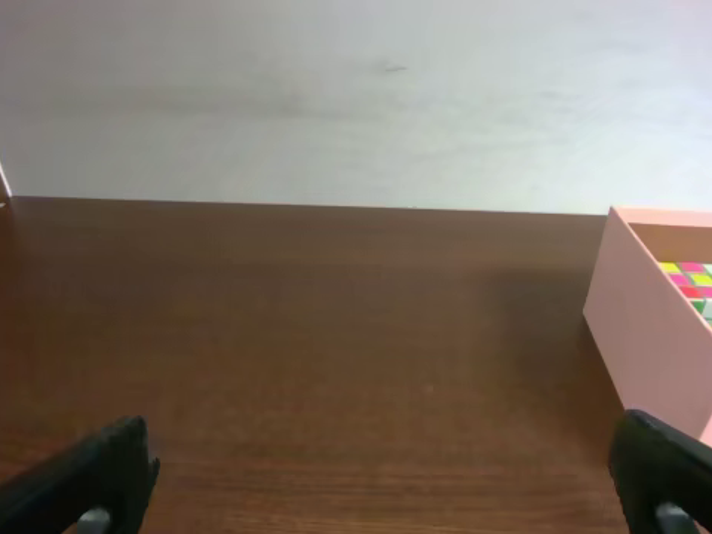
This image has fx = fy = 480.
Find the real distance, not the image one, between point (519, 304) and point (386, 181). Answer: 25.3 cm
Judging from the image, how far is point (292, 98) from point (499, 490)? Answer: 46.9 cm
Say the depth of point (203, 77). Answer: 57.1 cm
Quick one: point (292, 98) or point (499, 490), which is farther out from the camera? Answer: Point (292, 98)
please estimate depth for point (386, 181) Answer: 60.7 cm
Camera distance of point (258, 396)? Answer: 34.1 cm
